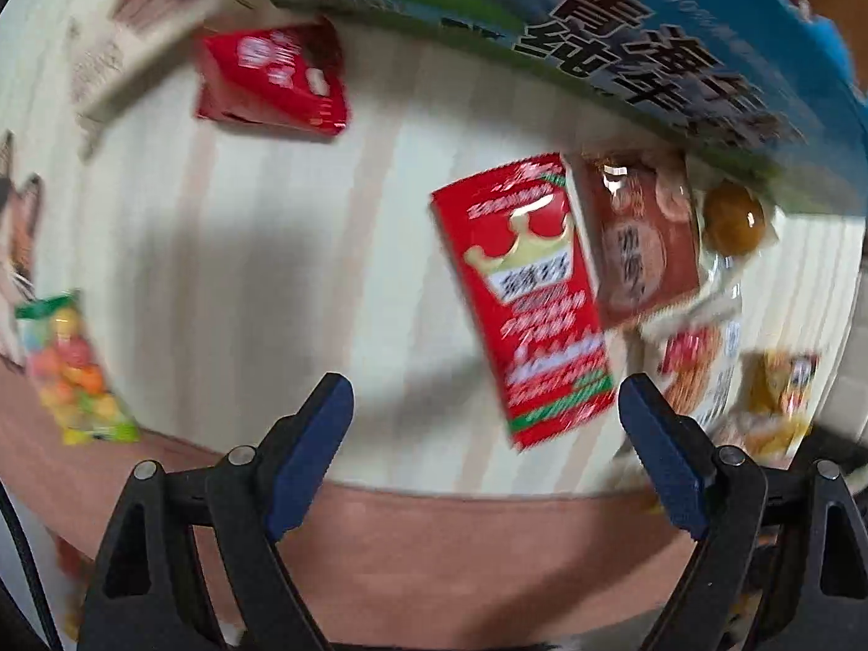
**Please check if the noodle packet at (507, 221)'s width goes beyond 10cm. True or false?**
False.

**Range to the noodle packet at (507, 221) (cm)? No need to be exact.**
16cm.

